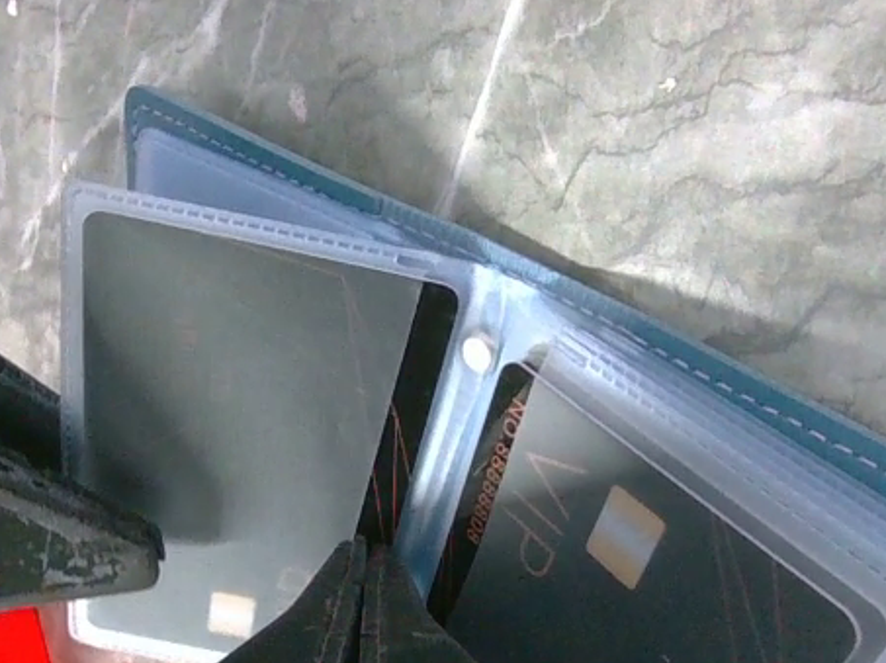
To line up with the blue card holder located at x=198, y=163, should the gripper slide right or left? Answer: left
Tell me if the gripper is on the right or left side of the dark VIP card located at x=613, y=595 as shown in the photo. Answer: left
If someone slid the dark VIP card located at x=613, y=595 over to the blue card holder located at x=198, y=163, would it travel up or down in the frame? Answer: up
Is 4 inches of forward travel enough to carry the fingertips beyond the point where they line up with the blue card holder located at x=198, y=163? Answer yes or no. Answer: yes
